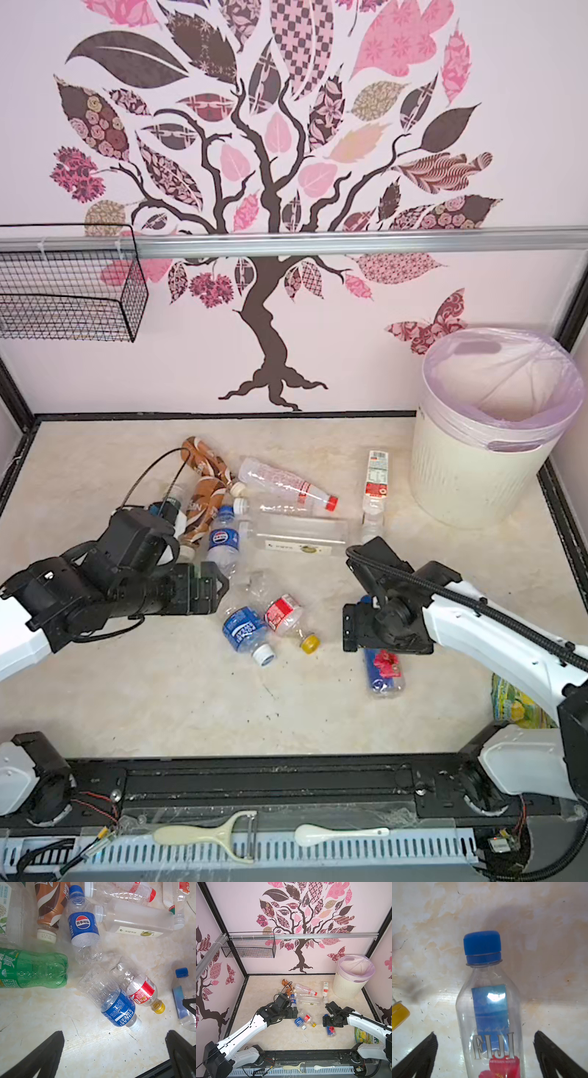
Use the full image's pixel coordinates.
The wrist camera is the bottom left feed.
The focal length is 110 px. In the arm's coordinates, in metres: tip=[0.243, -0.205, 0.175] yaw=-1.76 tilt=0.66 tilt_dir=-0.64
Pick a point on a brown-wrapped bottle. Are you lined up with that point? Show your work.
Brown-wrapped bottle: pixel (50, 904)
Going straight down, the gripper lands at: (89, 1008)
Gap right in the picture ≈ -0.080 m
Gap up in the picture ≈ 0.185 m
Picture right, in the arm's axes = (cos(yaw), sin(yaw)) = (cos(-1.76), sin(-1.76)) = (-0.188, -0.982)
Picture up, in the arm's axes = (-sin(yaw), cos(yaw)) = (0.982, -0.188)
Move = gap right × picture right + gap up × picture up = -0.080 × (-0.188, -0.982) + 0.185 × (0.982, -0.188) = (0.197, 0.044) m
Goal = tip + move = (0.243, -0.205) + (0.197, 0.044) = (0.440, -0.161) m
Distance to move = √(0.197² + 0.044²) = 0.202 m
Lined up (within 0.02 m)? 0.202 ≥ 0.02, so no
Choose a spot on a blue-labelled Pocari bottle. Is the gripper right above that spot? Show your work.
Blue-labelled Pocari bottle: pixel (116, 1007)
Going straight down, the gripper lands at: (89, 1008)
Gap right in the picture ≈ 0.043 m
Gap up in the picture ≈ 0.007 m
Picture right, in the arm's axes = (cos(yaw), sin(yaw)) = (cos(-1.76), sin(-1.76)) = (-0.188, -0.982)
Picture up, in the arm's axes = (-sin(yaw), cos(yaw)) = (0.982, -0.188)
Move = gap right × picture right + gap up × picture up = 0.043 × (-0.188, -0.982) + 0.007 × (0.982, -0.188) = (-0.001, -0.044) m
Goal = tip + move = (0.243, -0.205) + (-0.001, -0.044) = (0.242, -0.249) m
Distance to move = √((-0.001)² + (-0.044)²) = 0.044 m
Lined up (within 0.02 m)? 0.044 ≥ 0.02, so no
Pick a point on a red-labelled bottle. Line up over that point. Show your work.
Red-labelled bottle: pixel (141, 992)
Going straight down, the gripper lands at: (89, 1008)
Gap right in the picture ≈ 0.101 m
Gap up in the picture ≈ 0.034 m
Picture right, in the arm's axes = (cos(yaw), sin(yaw)) = (cos(-1.76), sin(-1.76)) = (-0.188, -0.982)
Picture up, in the arm's axes = (-sin(yaw), cos(yaw)) = (0.982, -0.188)
Move = gap right × picture right + gap up × picture up = 0.101 × (-0.188, -0.982) + 0.034 × (0.982, -0.188) = (0.014, -0.106) m
Goal = tip + move = (0.243, -0.205) + (0.014, -0.106) = (0.257, -0.311) m
Distance to move = √(0.014² + (-0.106)²) = 0.107 m
Lined up already (within 0.02 m)? 0.107 ≥ 0.02, so no
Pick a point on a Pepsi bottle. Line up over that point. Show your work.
Pepsi bottle: pixel (83, 924)
Going straight down, the gripper lands at: (89, 1008)
Gap right in the picture ≈ -0.022 m
Gap up in the picture ≈ 0.153 m
Picture right, in the arm's axes = (cos(yaw), sin(yaw)) = (cos(-1.76), sin(-1.76)) = (-0.188, -0.982)
Picture up, in the arm's axes = (-sin(yaw), cos(yaw)) = (0.982, -0.188)
Move = gap right × picture right + gap up × picture up = -0.022 × (-0.188, -0.982) + 0.153 × (0.982, -0.188) = (0.154, -0.007) m
Goal = tip + move = (0.243, -0.205) + (0.154, -0.007) = (0.397, -0.212) m
Distance to move = √(0.154² + (-0.007)²) = 0.154 m
Lined up already (within 0.02 m)? 0.154 ≥ 0.02, so no
